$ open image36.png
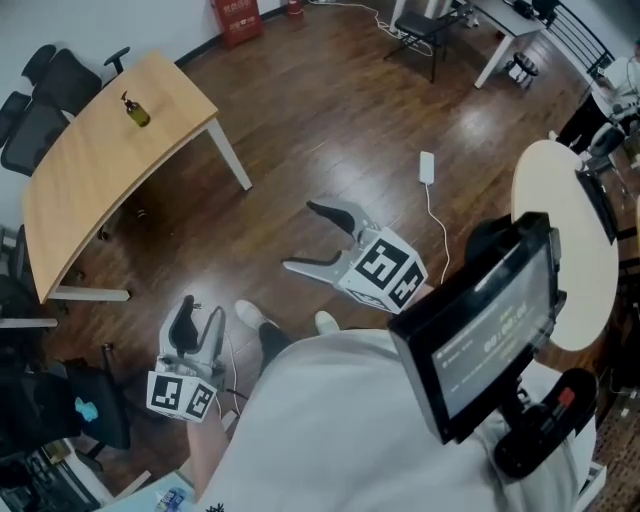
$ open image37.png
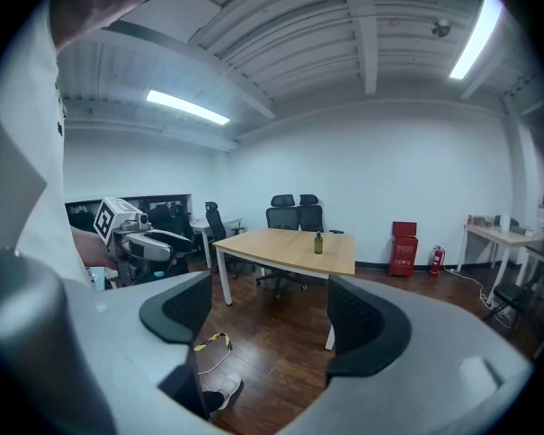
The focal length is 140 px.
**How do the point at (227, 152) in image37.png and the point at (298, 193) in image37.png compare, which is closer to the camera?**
The point at (298, 193) in image37.png.

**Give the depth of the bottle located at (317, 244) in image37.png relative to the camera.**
0.7 meters.

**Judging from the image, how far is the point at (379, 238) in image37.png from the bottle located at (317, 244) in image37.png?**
1.1 meters.

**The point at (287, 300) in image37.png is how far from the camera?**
1.1 meters.

